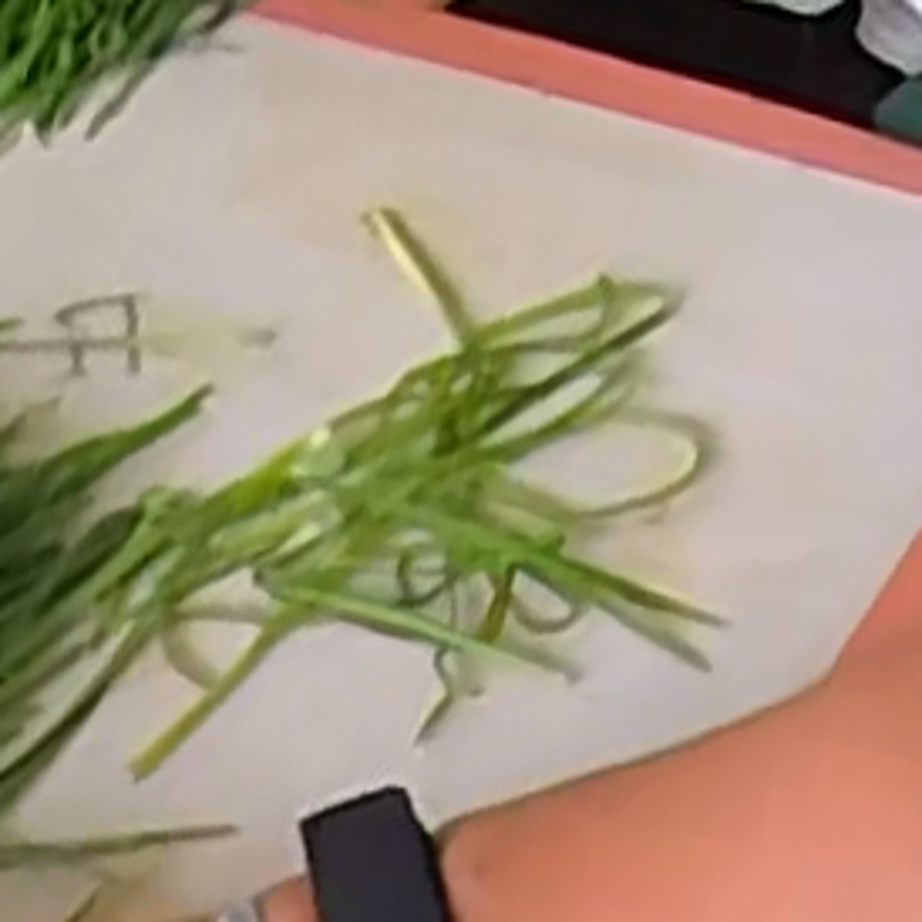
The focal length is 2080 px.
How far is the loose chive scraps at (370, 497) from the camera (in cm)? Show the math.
Edge pixels: (101, 626), (706, 626)
Physical size ≈ 16.9 cm
Apparent size = 706 - 101 = 605 px
Distance from the camera = focal length * physical size / apparent size = 2080 * 16.9 / 605 = 58.1 cm
